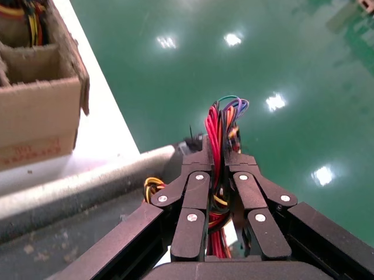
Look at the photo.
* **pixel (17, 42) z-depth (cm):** 46
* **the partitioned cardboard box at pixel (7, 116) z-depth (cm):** 38
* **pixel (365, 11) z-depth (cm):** 426
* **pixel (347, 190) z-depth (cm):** 189
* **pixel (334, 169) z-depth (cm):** 195
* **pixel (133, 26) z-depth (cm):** 195
